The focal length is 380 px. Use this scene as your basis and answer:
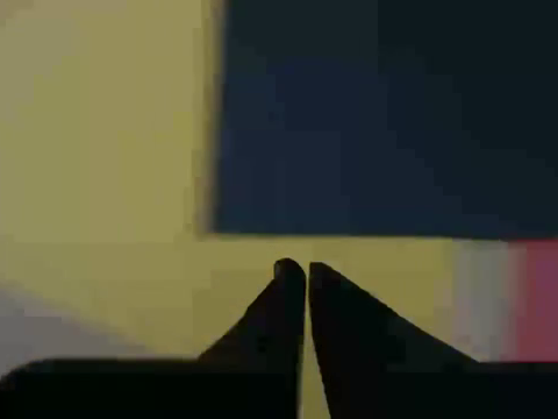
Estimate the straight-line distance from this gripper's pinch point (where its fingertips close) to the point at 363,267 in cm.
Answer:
4.8

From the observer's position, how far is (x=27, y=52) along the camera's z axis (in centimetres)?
17.0

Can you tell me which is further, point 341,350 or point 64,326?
point 64,326

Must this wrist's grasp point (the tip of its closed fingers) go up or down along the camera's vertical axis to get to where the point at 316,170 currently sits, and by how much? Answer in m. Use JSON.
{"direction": "up", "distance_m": 0.037}

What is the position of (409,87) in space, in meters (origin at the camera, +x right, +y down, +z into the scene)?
(0.060, -0.056, 0.174)

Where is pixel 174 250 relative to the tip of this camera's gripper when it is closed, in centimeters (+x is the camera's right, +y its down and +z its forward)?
(-4.8, -0.4, 3.6)

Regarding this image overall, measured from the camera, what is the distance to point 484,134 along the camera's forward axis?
0.172 meters

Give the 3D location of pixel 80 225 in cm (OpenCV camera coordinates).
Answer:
(-7.8, 0.6, 14.6)

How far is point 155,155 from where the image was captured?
0.518 ft

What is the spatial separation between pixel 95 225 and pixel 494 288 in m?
0.160

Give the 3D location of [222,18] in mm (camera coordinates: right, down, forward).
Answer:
(-27, -91, 178)

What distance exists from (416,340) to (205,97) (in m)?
0.138

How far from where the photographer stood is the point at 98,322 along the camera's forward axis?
135 mm

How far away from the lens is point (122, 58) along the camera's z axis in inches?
6.76

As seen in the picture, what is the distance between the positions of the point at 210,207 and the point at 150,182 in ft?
0.092

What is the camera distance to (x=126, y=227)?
0.483ft

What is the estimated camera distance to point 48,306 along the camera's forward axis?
0.135 meters

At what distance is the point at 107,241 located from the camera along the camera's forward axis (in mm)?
145

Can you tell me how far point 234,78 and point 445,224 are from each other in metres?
0.111

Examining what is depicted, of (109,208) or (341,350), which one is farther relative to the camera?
(109,208)

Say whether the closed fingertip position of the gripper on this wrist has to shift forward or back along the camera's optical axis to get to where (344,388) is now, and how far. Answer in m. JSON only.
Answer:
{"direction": "back", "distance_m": 0.037}

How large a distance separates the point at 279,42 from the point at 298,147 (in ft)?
0.177

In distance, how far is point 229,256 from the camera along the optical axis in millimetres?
146

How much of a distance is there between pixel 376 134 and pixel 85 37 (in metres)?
0.142

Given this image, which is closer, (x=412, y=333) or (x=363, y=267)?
(x=412, y=333)
